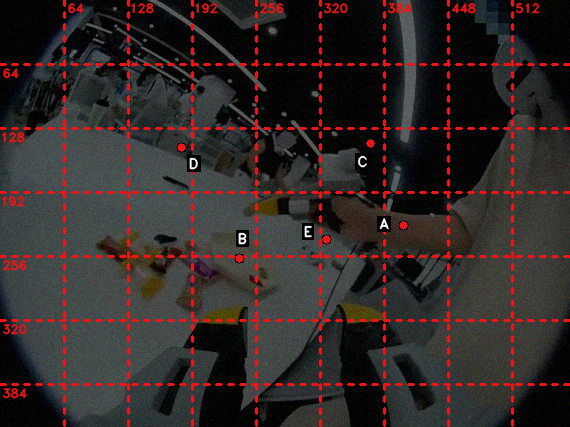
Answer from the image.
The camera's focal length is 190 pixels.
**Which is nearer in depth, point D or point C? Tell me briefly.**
Should be point D.

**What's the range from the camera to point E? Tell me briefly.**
Depth: 61.3 in.

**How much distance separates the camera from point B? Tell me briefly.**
About 18.7 in from the camera.

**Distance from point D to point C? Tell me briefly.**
Looks like 154.1 in.

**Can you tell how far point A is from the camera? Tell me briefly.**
Point A sits about 11.1 in away.

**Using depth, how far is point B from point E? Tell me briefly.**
Approximately 46.2 in.

